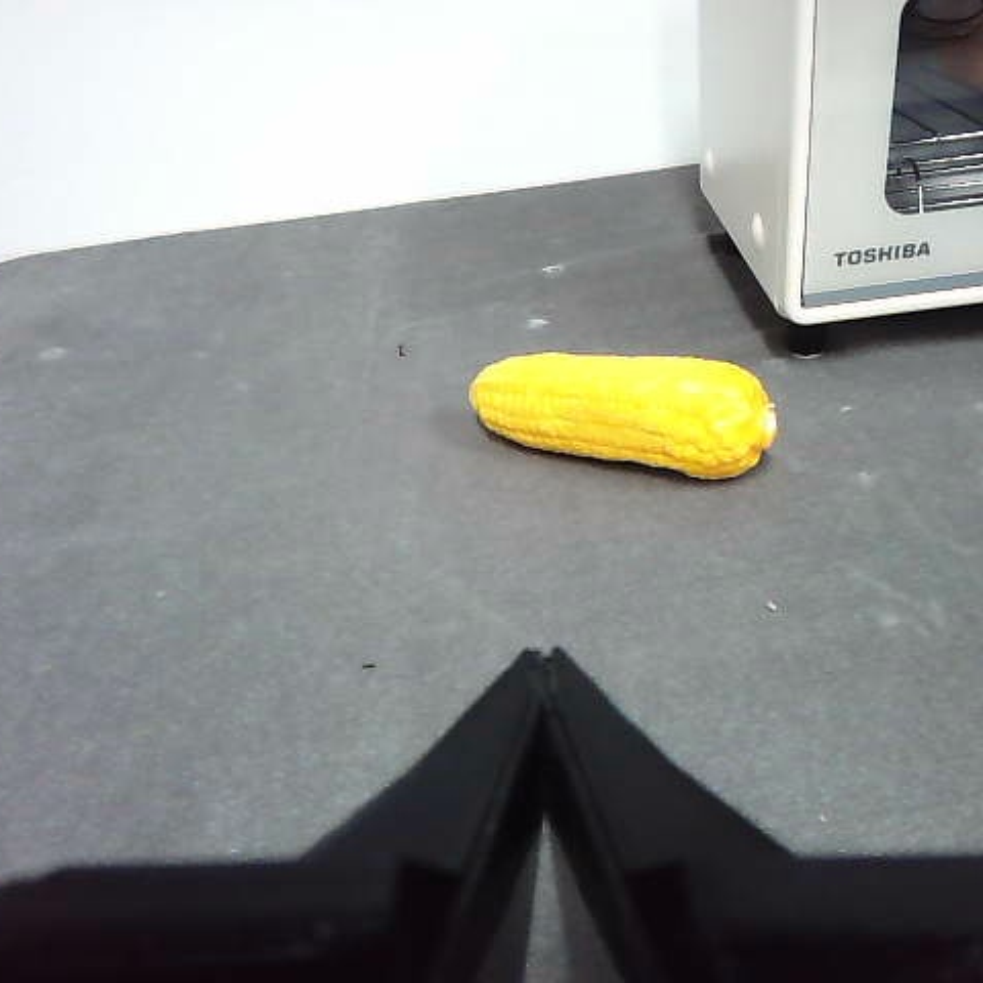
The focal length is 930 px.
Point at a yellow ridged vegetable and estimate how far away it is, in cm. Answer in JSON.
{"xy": [697, 418], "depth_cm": 35.0}
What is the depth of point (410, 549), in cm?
35.9
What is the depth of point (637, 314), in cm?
51.5
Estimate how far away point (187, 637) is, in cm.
33.1
